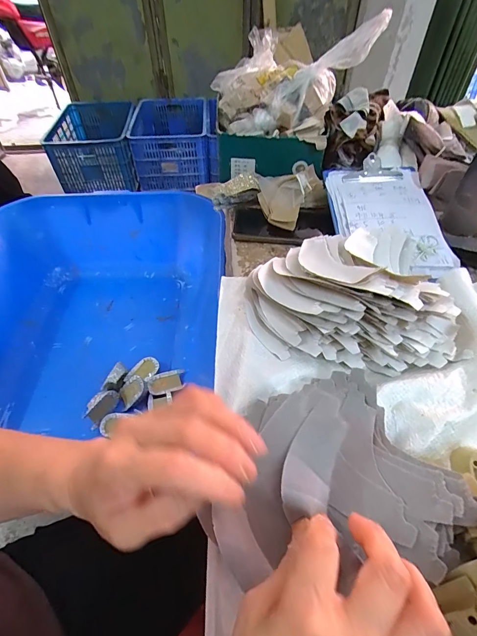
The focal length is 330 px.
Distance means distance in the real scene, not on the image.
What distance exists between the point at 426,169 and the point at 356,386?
408mm

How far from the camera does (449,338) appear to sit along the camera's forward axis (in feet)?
1.103

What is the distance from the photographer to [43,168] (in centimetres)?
208.9

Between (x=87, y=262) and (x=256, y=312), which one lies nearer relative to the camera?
(x=256, y=312)

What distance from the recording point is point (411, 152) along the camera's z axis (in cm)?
56.0

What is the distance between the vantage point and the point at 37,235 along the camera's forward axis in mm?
757

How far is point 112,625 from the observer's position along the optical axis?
0.303m

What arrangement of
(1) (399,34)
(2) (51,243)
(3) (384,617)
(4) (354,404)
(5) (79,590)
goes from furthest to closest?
(1) (399,34), (2) (51,243), (5) (79,590), (4) (354,404), (3) (384,617)

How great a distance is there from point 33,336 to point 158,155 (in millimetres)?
1491

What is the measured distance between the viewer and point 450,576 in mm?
215

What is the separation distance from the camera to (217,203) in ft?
1.833

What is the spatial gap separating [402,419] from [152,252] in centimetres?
65.9

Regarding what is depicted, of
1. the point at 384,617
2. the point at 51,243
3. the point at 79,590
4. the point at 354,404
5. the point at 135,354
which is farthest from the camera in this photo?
the point at 51,243

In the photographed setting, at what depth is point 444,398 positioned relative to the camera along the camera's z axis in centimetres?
30.6

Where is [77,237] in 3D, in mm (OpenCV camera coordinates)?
(-379, -189, 774)

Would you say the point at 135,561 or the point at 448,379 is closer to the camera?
the point at 448,379

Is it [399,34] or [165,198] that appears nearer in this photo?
[165,198]

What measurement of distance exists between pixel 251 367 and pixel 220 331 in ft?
0.256

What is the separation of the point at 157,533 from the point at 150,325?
0.573 meters

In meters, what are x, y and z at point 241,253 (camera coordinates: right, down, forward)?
(0.005, -0.094, 0.479)

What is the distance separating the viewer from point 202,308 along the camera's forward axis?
0.710 metres

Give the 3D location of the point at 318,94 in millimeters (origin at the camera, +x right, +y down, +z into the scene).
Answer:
(137, -381, 562)

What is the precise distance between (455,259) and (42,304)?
2.609 feet
